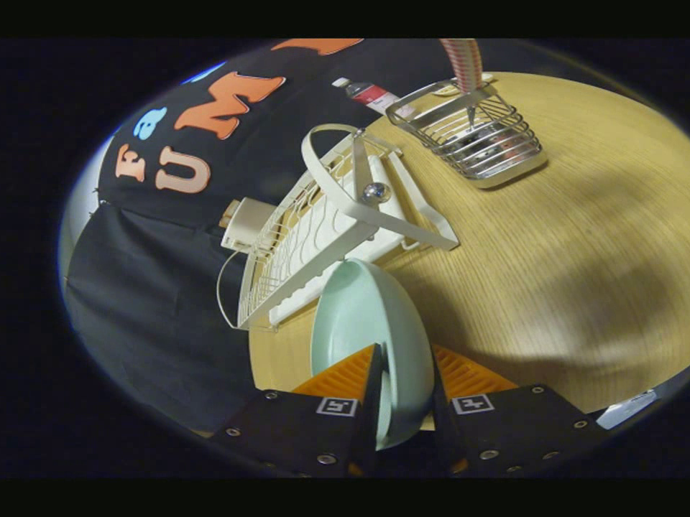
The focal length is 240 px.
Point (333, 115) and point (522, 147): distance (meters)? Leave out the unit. 0.596
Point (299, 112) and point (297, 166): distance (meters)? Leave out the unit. 0.224
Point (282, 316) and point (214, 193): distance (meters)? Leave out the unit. 0.694
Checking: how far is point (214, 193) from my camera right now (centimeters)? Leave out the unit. 81.3
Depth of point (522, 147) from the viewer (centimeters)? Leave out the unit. 14.3
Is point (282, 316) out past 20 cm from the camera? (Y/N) Y
